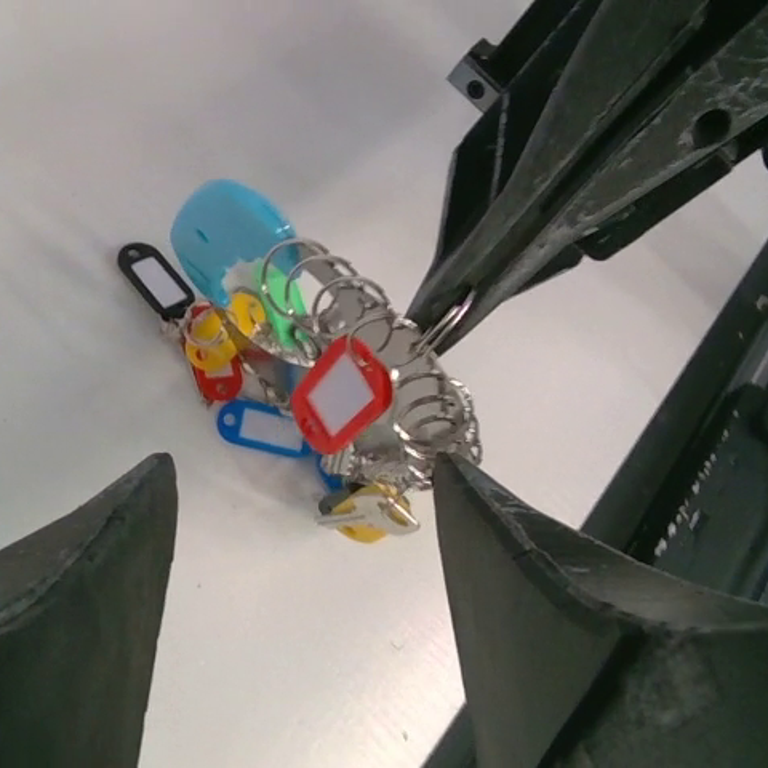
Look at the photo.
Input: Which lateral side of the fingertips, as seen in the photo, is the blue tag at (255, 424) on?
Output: left
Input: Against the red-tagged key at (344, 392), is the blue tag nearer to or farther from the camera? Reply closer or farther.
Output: farther
